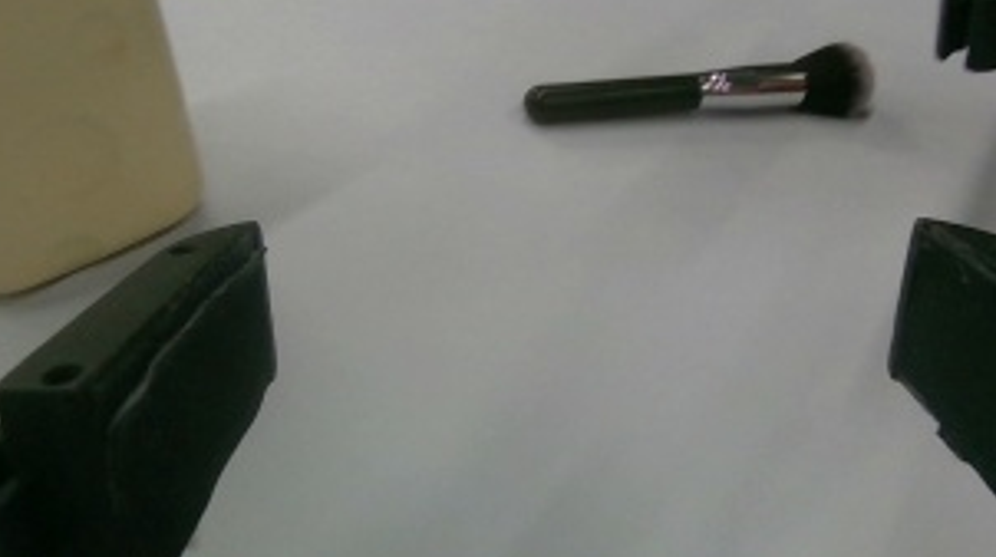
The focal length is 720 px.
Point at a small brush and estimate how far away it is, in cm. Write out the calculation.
Position in the image: (826, 77)
Edge pixels: (532, 87), (871, 80)
Apparent span = √((871 − 532)² + (87 − 80)²) = 339 px
Real span ≈ 15.6 cm
Depth = focal length × real span / apparent span = 720 × 15.6 / 339 = 33.1 cm
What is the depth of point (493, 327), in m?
0.226
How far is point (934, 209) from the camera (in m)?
0.287
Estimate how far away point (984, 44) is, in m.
0.182
